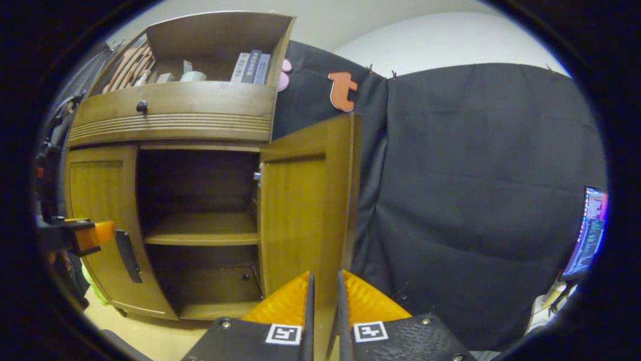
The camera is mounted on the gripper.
Depth comparison between the surface at (391, 81) and the surface at (486, 207): which is farther?
the surface at (391, 81)
Depth comparison between the surface at (328, 156) and the surface at (324, 63): which is farther?
the surface at (324, 63)
Depth comparison between the surface at (312, 88) and the surface at (278, 63): which is farther?
the surface at (312, 88)
Is distance camera to the surface at (298, 108) smaller than 100 cm?
yes
